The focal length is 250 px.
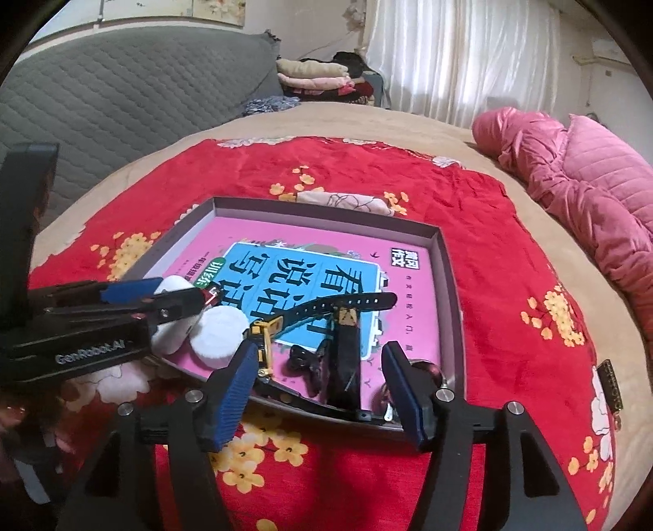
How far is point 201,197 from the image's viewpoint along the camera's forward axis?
35.1 cm

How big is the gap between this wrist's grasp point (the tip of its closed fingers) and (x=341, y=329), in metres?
0.046

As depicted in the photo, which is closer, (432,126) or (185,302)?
(185,302)

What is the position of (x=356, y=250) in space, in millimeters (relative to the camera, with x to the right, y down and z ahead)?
(38, -33, 277)

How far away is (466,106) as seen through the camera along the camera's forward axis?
5.896ft

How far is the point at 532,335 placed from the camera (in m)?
0.191

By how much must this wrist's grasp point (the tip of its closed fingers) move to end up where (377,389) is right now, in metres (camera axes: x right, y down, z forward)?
(0.038, 0.040, 0.033)

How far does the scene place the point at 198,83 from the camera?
2.421ft

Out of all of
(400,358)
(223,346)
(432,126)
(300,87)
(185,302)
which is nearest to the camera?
(400,358)

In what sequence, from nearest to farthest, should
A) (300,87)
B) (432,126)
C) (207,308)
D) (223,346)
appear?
(223,346), (207,308), (432,126), (300,87)

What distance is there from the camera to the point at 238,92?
39.52 inches

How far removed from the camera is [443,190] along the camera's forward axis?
41.5 cm

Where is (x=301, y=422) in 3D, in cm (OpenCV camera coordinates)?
(-1.3, 9.1, 14.4)

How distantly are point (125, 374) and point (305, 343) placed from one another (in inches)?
6.58

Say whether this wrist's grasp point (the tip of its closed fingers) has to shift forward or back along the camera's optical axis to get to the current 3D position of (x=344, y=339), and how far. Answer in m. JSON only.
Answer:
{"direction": "forward", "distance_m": 0.039}

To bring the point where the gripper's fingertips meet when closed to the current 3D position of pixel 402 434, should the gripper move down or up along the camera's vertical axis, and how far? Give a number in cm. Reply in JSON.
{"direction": "down", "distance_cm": 5.3}

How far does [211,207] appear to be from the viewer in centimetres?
31.5

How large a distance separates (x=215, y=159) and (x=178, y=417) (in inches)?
22.78

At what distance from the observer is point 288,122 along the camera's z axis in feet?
2.727

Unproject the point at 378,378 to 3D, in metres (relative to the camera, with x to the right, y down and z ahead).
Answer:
(0.041, 0.070, 0.169)

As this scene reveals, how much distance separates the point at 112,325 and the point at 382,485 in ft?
0.568

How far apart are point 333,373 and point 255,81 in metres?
1.592

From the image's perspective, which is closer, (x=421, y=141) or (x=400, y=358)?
(x=400, y=358)

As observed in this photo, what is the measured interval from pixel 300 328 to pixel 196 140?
0.829m

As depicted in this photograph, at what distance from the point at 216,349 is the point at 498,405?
0.225m

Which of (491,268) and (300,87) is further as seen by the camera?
(300,87)

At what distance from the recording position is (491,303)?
0.734 ft
